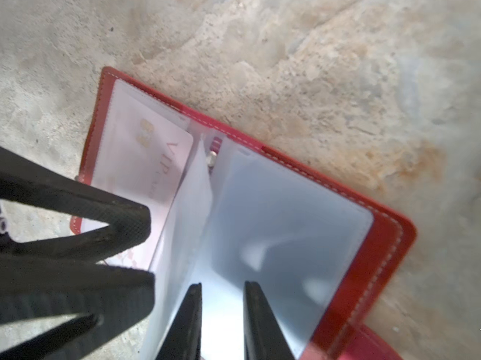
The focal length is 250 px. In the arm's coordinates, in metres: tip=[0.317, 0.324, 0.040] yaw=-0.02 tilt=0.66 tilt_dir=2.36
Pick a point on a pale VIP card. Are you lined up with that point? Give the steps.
Pale VIP card: pixel (145, 163)
Spot straight below the gripper: (240, 276)
Offset right in the image ≈ -0.059 m
Offset up in the image ≈ 0.046 m
Image right, in the arm's axes = (cos(yaw), sin(yaw)) = (cos(-0.02), sin(-0.02)) = (1.000, -0.020)
Image up, in the arm's axes = (-sin(yaw), cos(yaw)) = (0.020, 1.000)
Move = offset right × image right + offset up × image up = -0.059 × (1.000, -0.020) + 0.046 × (0.020, 1.000) = (-0.058, 0.047) m
Goal = tip + move = (0.317, 0.324) + (-0.058, 0.047) = (0.259, 0.371) m
Distance to move = √((-0.058)² + 0.047²) = 0.075 m
Lined up (within 0.02 m)? 0.075 ≥ 0.02, so no
